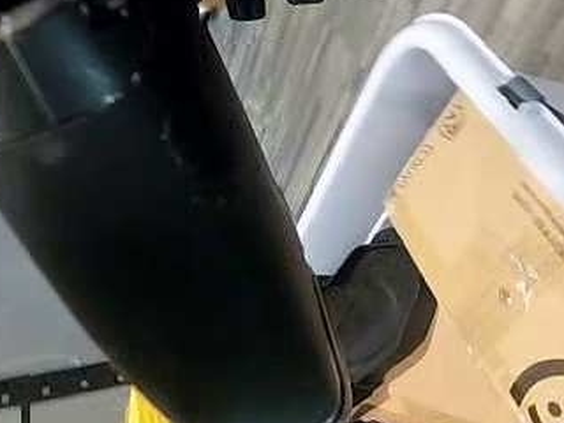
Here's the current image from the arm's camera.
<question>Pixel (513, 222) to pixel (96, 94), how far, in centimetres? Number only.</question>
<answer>38.1</answer>
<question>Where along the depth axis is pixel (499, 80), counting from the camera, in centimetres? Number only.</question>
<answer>34.7</answer>
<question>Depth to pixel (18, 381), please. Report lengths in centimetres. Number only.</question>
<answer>86.2</answer>
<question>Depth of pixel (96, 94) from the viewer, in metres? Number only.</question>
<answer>0.046</answer>
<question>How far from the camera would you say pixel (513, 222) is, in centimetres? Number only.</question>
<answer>38.3</answer>
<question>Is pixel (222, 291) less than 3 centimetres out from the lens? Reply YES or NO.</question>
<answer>NO</answer>
